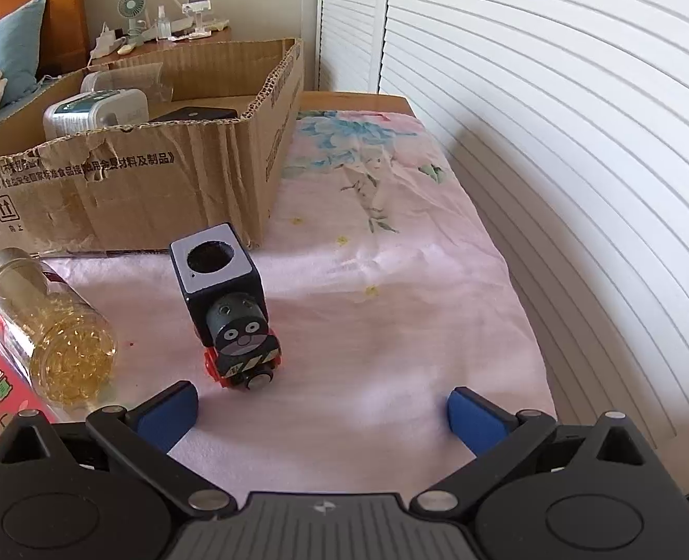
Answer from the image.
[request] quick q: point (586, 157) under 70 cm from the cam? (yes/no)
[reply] Yes
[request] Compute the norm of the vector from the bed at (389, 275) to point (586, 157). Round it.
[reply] 23 cm
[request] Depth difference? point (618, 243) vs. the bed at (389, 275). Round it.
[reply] 6 cm
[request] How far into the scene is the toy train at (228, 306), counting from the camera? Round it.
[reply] 13 cm
